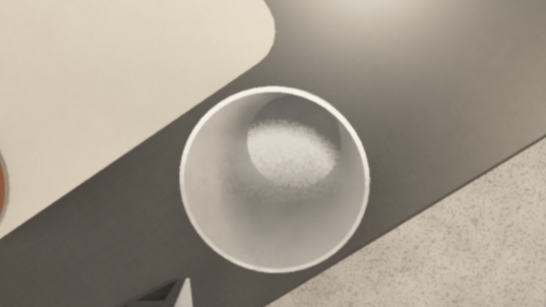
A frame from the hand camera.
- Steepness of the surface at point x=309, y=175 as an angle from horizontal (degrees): 0 deg
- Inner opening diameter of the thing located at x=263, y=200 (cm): 5.0 centimeters
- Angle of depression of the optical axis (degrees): 79 deg
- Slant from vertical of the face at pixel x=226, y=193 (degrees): 5 deg
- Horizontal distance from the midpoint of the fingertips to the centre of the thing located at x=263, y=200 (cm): 3.2 centimeters
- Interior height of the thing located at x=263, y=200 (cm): 7.7 centimeters
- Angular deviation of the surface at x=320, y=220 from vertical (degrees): 4 deg
